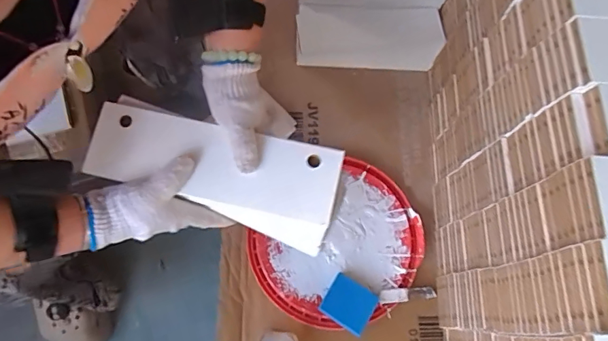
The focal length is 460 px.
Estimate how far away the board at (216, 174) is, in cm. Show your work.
Edges: (90, 142), (335, 194)
Actual size across the view: about 26.7 cm
Apparent size = sqrt((335 - 90)^2 + (194 - 142)^2) = 250 px
Distance from the camera = focal length * actual size / apparent size = 460 * 26.7 / 250 = 49.1 cm
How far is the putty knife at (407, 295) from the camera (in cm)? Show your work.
Edges: (378, 298), (435, 291)
Actual size across the view: about 9.6 cm
Apparent size = sqrt((435 - 378)^2 + (298 - 291)^2) = 57 px
Distance from the camera = focal length * actual size / apparent size = 460 * 9.6 / 57 = 77.5 cm
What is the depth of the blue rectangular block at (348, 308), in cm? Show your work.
Edges: (327, 290), (371, 317)
Actual size across the view: about 8.2 cm
Apparent size = sqrt((371 - 327)^2 + (317 - 290)^2) = 52 px
Distance from the camera = focal length * actual size / apparent size = 460 * 8.2 / 52 = 72.5 cm
